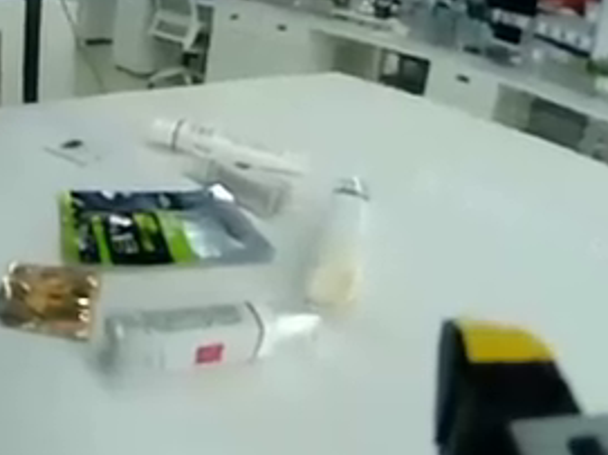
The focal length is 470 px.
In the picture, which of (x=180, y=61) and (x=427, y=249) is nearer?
(x=427, y=249)

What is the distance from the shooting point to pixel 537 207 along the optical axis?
0.610m

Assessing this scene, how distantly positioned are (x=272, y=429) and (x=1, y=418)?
13.3cm

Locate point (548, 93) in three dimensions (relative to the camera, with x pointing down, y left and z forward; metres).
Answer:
(-0.640, -1.413, 2.325)

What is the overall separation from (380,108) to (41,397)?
2.836ft

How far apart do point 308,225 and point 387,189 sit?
155 millimetres

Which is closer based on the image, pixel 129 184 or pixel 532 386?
pixel 532 386

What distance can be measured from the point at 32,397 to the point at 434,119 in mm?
915

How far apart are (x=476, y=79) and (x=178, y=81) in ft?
7.599

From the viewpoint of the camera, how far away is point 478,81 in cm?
222.2

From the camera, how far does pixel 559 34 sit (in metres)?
4.279

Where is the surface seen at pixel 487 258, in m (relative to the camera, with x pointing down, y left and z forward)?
(0.038, -0.184, 0.445)

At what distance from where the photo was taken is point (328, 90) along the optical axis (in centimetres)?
100.6

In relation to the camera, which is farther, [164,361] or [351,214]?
[351,214]

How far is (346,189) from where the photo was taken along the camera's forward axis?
1.376ft

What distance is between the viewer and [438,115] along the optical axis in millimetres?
1001

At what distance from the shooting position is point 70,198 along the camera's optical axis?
36.6 centimetres

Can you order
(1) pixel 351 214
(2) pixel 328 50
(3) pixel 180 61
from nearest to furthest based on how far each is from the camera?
(1) pixel 351 214 → (2) pixel 328 50 → (3) pixel 180 61

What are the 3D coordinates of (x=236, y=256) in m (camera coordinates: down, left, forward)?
(0.022, 0.050, 0.356)

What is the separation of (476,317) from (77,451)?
29.2cm

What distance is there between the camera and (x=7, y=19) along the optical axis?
1.584 meters

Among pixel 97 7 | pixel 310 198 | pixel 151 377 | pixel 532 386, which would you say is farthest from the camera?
pixel 97 7

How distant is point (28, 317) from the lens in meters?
0.239
